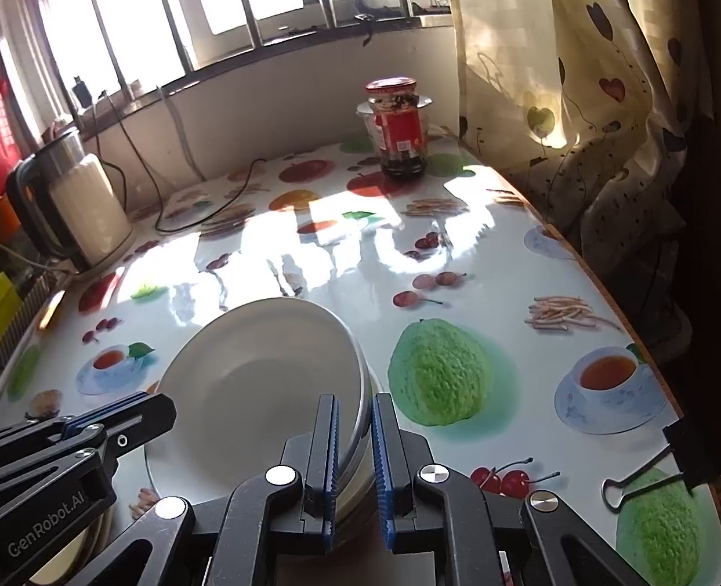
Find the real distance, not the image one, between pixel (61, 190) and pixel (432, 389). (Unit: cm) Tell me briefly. Measured point to point, pixel (61, 190) and pixel (432, 389) are 57.0cm apart.
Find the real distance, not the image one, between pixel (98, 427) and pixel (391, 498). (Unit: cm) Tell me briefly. Measured point to point, pixel (98, 427) and pixel (391, 498) are 11.2cm apart.
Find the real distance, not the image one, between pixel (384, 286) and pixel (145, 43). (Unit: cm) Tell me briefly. Measured point to point, pixel (384, 286) and pixel (145, 43) are 67.5cm apart.
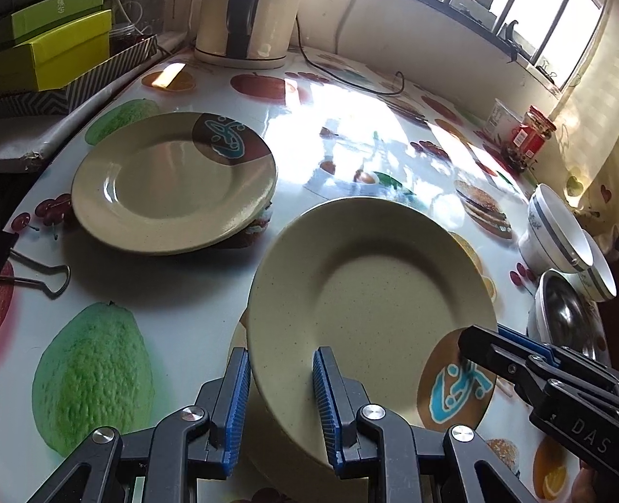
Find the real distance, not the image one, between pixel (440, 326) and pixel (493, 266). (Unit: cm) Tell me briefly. Measured point to point, pixel (440, 326) and pixel (493, 266) are 15.4cm apart.
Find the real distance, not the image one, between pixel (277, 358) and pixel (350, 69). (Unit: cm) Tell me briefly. Measured point to point, pixel (277, 358) and pixel (350, 69) are 54.8cm apart.
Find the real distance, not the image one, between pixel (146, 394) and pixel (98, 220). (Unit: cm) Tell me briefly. Measured point to point, pixel (146, 394) and pixel (98, 220) are 10.9cm apart.
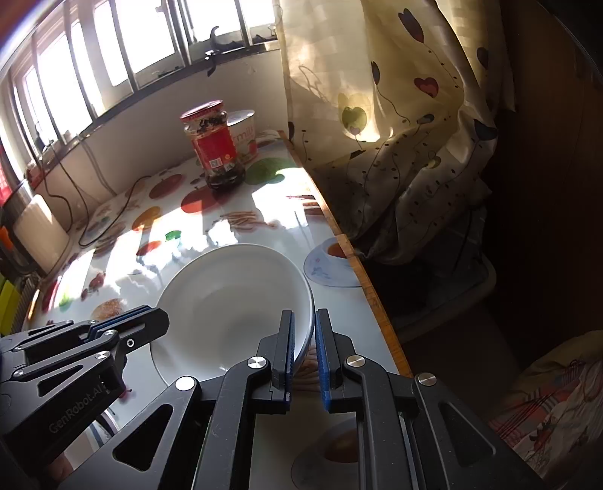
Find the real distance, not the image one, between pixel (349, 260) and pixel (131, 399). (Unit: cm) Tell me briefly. Measured point to point, pixel (349, 260) and pixel (131, 399) are 25.7cm apart.
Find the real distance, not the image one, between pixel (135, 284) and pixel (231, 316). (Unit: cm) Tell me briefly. Measured point to point, pixel (135, 284) and pixel (231, 316) are 18.3cm apart.
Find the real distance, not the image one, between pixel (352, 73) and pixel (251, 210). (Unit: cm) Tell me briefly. Measured point to point, pixel (352, 73) and pixel (251, 210) are 26.6cm apart.
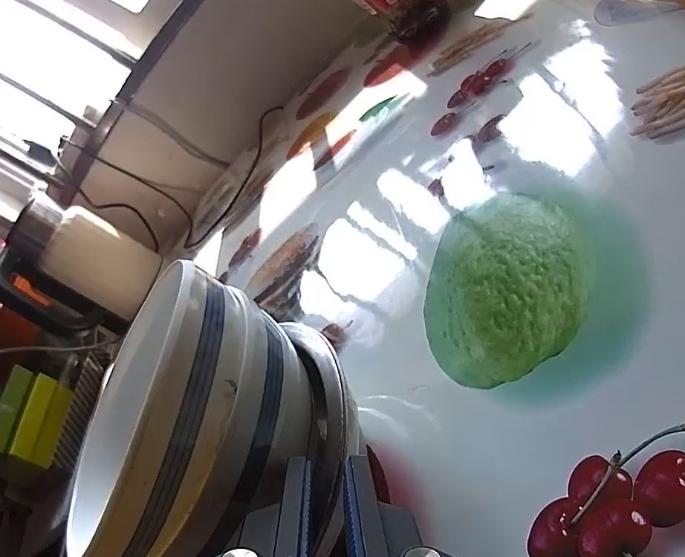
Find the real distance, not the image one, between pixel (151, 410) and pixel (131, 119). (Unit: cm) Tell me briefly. Measured point to point, pixel (151, 410) and pixel (131, 119) are 69.9cm apart.
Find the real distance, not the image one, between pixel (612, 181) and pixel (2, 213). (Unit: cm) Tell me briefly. Measured point to point, pixel (612, 181) and pixel (2, 213) are 98.6cm apart.
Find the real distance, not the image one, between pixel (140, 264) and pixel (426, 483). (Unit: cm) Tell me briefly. Measured point to point, pixel (140, 264) and pixel (426, 483) are 56.8cm apart.
